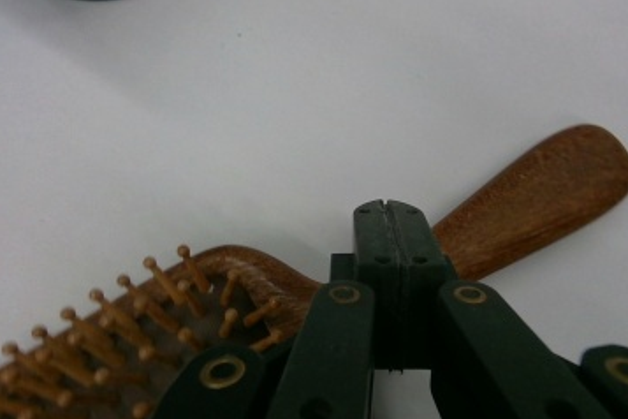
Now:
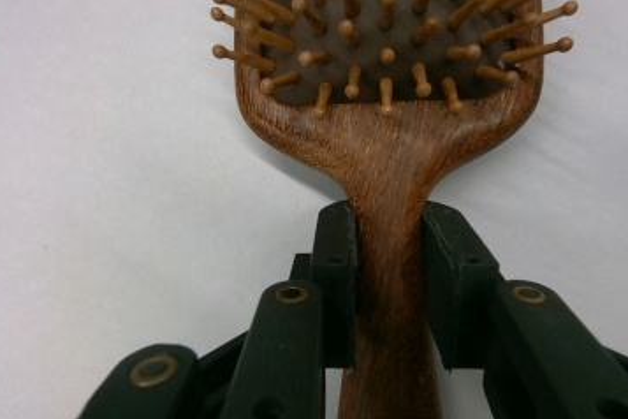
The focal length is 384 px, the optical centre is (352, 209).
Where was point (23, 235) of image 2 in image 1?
out of view
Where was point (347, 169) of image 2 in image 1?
moved
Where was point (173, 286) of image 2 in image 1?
out of view
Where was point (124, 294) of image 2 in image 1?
out of view
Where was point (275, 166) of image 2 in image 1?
out of view
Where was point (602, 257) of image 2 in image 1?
out of view
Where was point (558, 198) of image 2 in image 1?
out of view
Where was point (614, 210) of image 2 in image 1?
out of view
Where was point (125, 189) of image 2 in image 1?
out of view
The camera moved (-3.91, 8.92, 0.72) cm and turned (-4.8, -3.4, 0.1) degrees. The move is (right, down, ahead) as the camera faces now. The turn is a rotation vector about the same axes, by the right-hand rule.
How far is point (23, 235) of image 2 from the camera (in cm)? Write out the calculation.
Same point in image 1: out of view, so can't triangulate
Depth ≈ 11.7 cm
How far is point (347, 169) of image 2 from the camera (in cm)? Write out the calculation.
Same point in image 1: it moved, so can't triangulate
Depth ≈ 8.5 cm
